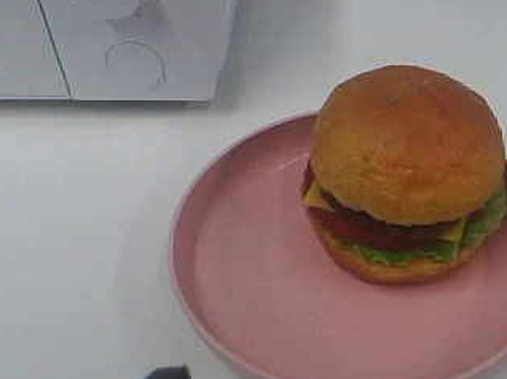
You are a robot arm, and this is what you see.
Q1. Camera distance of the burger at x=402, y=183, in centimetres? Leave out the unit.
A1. 38.7

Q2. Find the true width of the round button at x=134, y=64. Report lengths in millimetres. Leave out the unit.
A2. 36

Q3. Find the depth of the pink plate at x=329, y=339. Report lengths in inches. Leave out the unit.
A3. 16.5

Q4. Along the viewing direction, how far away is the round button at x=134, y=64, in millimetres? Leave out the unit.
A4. 501

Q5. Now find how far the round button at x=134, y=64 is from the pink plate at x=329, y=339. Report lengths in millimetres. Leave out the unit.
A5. 220

